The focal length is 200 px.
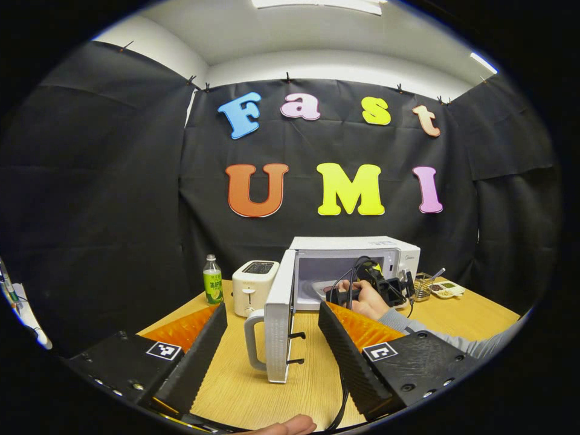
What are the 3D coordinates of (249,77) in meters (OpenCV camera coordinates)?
(-0.248, -1.065, 0.937)

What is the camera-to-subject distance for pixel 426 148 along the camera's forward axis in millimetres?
873

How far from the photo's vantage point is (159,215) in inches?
29.69

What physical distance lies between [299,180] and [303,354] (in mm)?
810

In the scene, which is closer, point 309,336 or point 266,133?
point 309,336

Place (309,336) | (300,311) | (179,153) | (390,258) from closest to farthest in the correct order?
(309,336) → (390,258) → (300,311) → (179,153)

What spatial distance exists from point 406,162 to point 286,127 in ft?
2.291

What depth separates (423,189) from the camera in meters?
0.859

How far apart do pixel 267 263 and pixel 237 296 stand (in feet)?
0.623

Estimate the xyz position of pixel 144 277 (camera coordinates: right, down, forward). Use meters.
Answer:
(-0.647, 0.301, 0.640)

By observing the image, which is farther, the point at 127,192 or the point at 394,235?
the point at 394,235

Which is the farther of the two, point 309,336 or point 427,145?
point 427,145

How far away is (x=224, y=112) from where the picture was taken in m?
0.924

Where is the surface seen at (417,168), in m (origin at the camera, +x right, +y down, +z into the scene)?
(0.708, -0.310, 0.870)

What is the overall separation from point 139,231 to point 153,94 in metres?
0.806

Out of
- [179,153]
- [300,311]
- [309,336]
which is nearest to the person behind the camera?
[309,336]

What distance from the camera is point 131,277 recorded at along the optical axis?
0.581 metres

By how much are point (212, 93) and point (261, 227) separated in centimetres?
101.7

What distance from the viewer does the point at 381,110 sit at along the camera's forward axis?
902 mm

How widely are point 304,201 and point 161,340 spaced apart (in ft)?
2.868

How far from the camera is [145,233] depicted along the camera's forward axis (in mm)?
679

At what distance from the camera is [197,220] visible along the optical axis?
91.1 centimetres

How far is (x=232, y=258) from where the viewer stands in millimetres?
906
